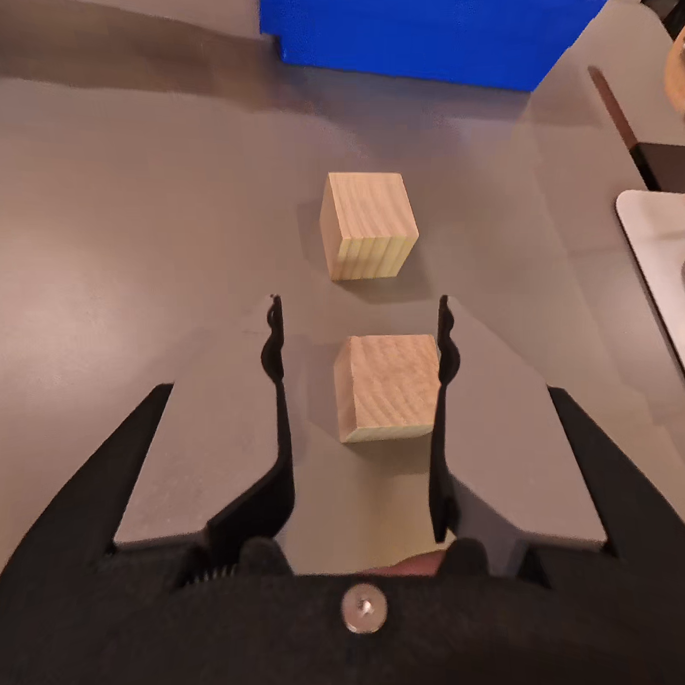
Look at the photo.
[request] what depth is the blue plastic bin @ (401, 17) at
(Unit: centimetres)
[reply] Approximately 32.1 centimetres.
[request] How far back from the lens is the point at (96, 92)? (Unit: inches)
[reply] Approximately 12.1 inches.
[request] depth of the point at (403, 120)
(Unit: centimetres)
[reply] Approximately 35.7 centimetres.
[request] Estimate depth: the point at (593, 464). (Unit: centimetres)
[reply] Approximately 7.2 centimetres.
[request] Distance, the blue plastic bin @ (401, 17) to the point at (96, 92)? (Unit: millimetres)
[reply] Approximately 248 millimetres.
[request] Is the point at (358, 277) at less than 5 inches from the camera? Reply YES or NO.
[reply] NO.
